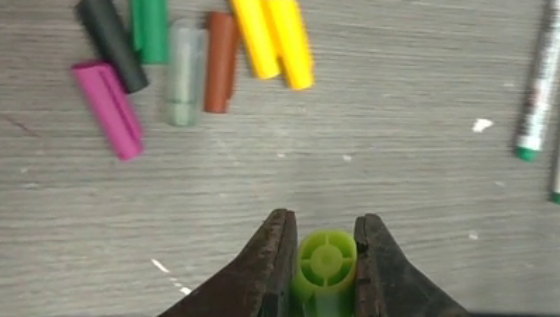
Q1. What's the distance to the light green pen cap at [324, 292] from the camera position?
A1. 4.6 inches

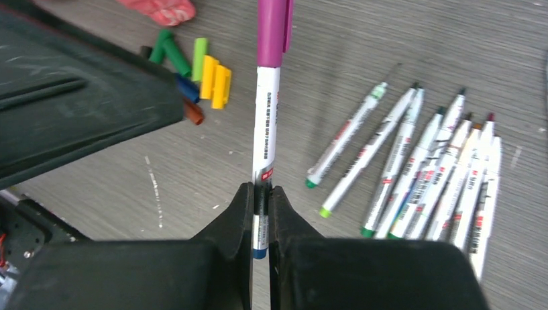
Q2. What's the distance to point [104, 290] from the camera position?
A2. 1.2 inches

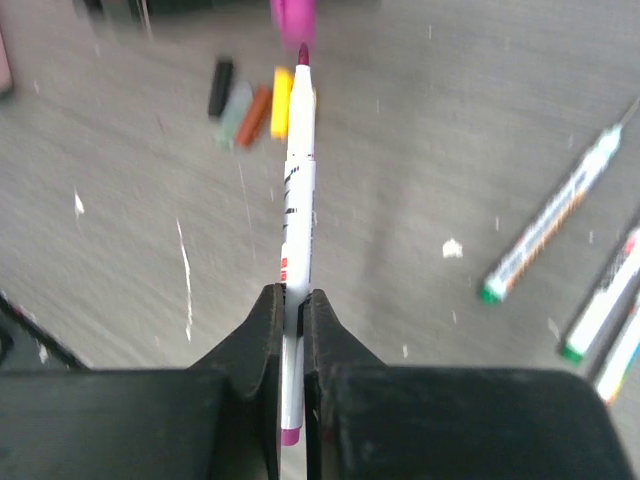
Q3. What's the distance to the white pen barrel at [298, 190] from the camera position?
A3. 5.0 inches

